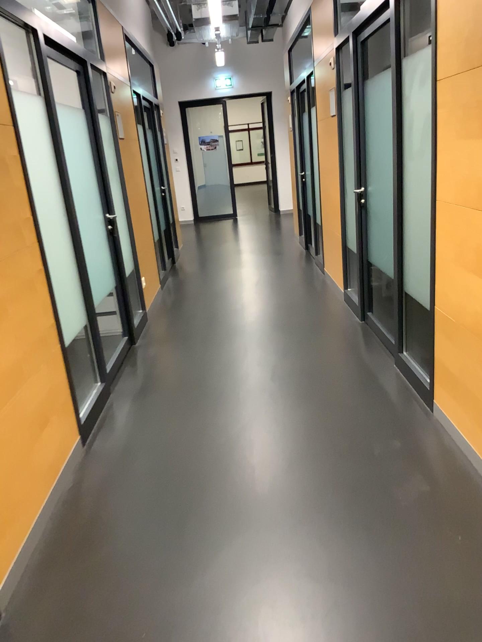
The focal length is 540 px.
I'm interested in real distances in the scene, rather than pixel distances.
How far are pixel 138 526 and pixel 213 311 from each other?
291cm

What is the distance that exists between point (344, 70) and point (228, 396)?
2555 mm

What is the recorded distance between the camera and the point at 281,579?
1776 millimetres

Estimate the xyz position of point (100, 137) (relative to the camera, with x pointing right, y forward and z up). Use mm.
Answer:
(-999, 3834, 1263)

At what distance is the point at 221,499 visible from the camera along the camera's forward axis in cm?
222

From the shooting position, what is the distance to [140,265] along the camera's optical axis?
483cm

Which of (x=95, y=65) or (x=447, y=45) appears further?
(x=95, y=65)

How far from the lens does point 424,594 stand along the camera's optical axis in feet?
5.47

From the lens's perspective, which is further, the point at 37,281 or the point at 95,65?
the point at 95,65

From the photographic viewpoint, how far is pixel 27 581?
1880mm

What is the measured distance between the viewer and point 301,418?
2.82 meters

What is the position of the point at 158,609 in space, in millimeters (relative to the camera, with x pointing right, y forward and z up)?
(-260, 1705, -943)

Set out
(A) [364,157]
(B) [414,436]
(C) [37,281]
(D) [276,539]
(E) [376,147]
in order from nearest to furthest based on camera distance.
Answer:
(D) [276,539], (C) [37,281], (B) [414,436], (E) [376,147], (A) [364,157]

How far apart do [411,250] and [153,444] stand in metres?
1.72

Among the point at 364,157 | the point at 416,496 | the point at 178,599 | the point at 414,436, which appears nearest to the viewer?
the point at 178,599

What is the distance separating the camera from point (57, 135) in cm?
284

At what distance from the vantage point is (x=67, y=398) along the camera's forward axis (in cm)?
254

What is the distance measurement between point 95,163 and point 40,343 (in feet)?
6.32

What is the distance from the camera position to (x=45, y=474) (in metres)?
2.23

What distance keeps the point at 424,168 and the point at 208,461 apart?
1.83 meters

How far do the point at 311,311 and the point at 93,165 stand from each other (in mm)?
2105

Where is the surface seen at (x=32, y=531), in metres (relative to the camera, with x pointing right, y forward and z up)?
(-0.81, 2.10, -0.86)

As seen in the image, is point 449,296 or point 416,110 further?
point 416,110
